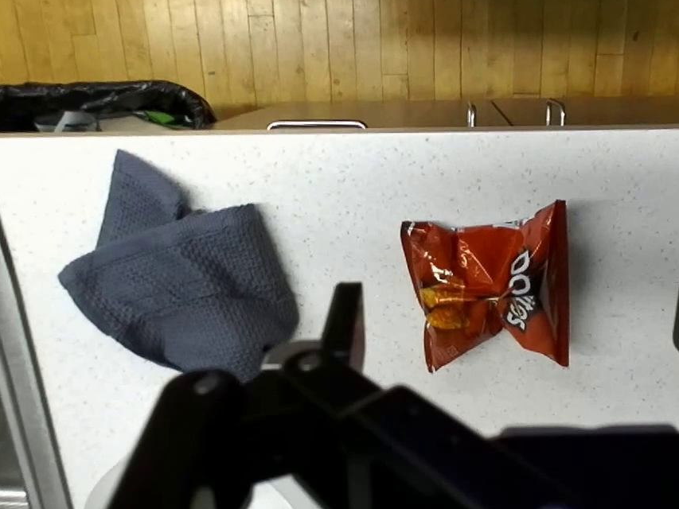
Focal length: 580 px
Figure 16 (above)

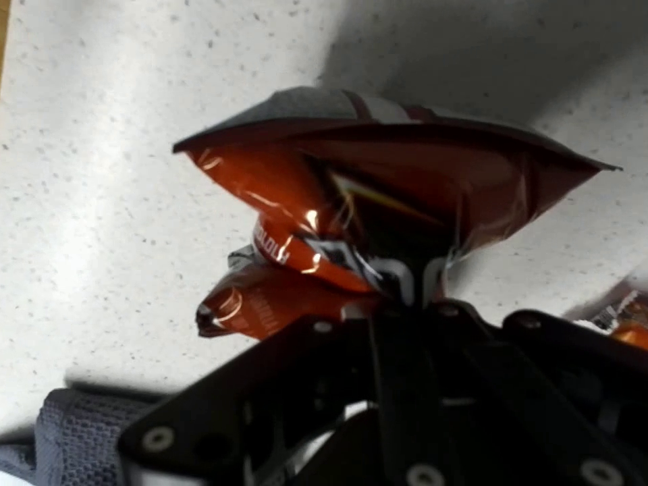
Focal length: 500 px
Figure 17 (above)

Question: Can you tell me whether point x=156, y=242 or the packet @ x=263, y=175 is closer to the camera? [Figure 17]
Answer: The packet @ x=263, y=175.

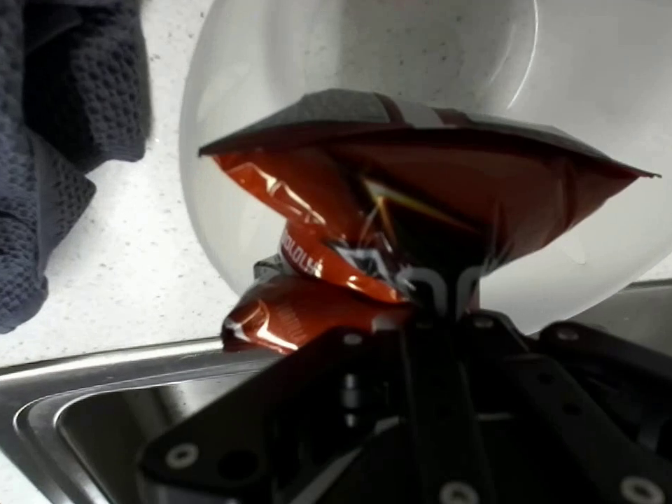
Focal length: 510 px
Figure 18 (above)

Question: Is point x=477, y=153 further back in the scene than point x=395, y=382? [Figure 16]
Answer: No.

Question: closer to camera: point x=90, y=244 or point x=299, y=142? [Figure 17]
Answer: Point x=299, y=142.

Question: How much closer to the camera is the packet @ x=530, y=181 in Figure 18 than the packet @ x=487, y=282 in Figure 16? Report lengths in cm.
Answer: 30.3 cm.

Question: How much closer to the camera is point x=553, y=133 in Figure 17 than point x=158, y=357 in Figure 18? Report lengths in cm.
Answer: 12.6 cm.

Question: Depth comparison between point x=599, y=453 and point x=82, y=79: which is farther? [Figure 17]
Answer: Point x=82, y=79.

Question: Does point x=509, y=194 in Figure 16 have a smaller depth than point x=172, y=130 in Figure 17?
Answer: No.

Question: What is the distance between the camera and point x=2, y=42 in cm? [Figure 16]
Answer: ~146.9 cm.

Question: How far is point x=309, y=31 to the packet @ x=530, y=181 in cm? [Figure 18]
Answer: ~11.4 cm.

